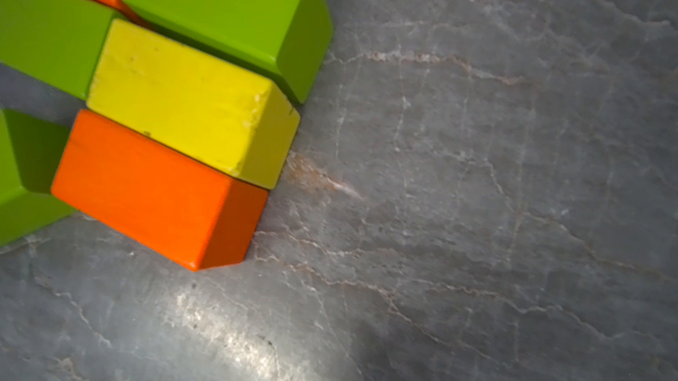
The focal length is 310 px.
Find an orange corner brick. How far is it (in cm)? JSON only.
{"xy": [174, 204], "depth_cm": 9.5}
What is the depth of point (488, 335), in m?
0.109
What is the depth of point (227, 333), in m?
0.124
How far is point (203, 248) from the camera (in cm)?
9.4
